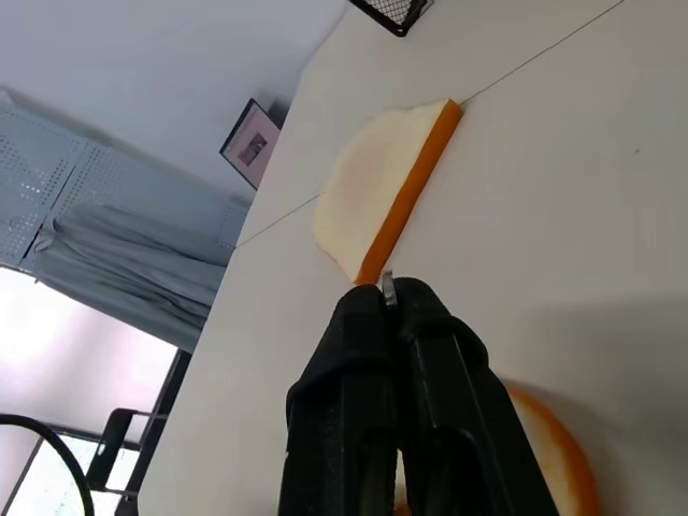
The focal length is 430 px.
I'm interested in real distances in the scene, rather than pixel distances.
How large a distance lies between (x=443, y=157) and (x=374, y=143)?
2.79 inches

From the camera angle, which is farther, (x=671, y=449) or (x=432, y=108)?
(x=432, y=108)

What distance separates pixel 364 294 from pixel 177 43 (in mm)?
918

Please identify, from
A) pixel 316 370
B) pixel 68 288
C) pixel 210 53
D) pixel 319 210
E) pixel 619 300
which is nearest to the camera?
pixel 316 370

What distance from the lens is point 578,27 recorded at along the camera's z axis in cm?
17.8

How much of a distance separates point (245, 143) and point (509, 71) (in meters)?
0.929

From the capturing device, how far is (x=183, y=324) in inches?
51.85

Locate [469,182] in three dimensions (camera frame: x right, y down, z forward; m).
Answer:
(0.062, -0.036, 0.201)

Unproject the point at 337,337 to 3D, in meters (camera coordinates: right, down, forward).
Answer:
(0.000, 0.013, 0.069)

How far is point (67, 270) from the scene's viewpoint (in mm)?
1277

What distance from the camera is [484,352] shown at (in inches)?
2.84

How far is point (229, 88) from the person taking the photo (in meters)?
0.930

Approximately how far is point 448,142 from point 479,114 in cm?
2.2

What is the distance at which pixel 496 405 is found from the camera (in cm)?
6.3

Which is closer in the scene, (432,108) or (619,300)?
(619,300)

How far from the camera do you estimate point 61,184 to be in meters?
1.303

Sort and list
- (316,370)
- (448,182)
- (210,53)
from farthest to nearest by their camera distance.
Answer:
(210,53) → (448,182) → (316,370)

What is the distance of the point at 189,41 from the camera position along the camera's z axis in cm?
81.6

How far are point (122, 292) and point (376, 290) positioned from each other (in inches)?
53.85

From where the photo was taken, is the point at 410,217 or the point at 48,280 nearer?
the point at 410,217

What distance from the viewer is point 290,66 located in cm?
81.2

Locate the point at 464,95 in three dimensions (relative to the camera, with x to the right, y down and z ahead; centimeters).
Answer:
(7.0, -9.1, 23.7)

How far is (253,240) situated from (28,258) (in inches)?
42.91
